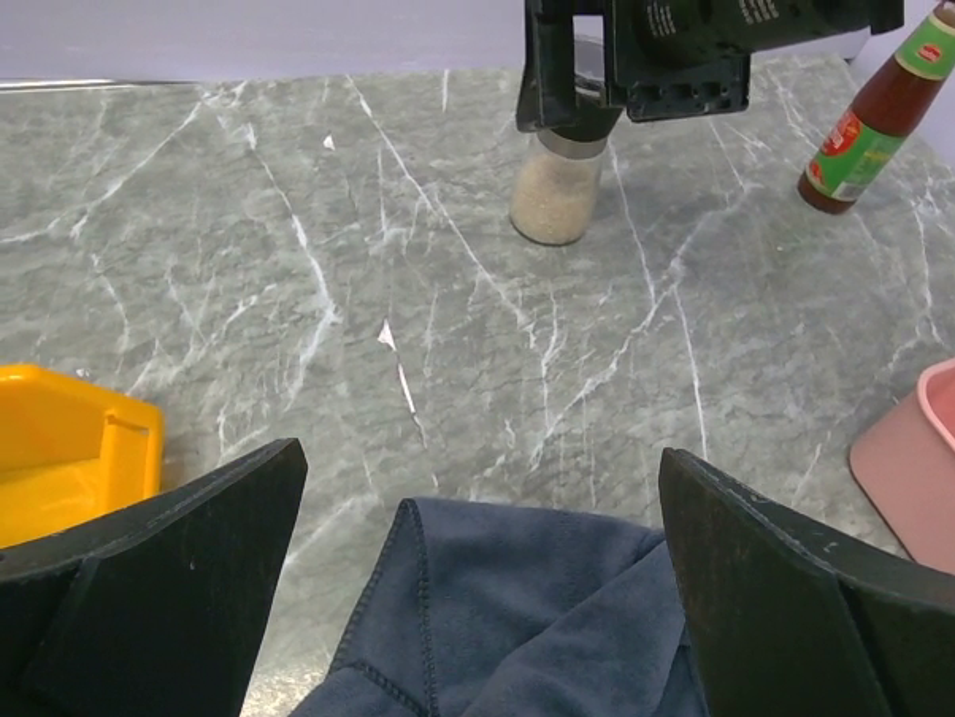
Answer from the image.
1. Should the TCP slide left or right to align with the pink plastic compartment tray @ (936,463)?
right
2. Should the TCP slide left or right to align with the yellow plastic compartment tray @ (80,443)?
left
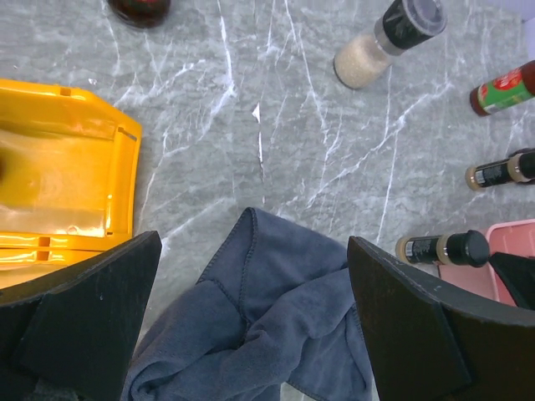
3. Should the TCP slide left or right to align with the small bottle @ (465,248)?
right
4. Should the TCP slide left or right to align with the red-capped bottle @ (138,12)?
left
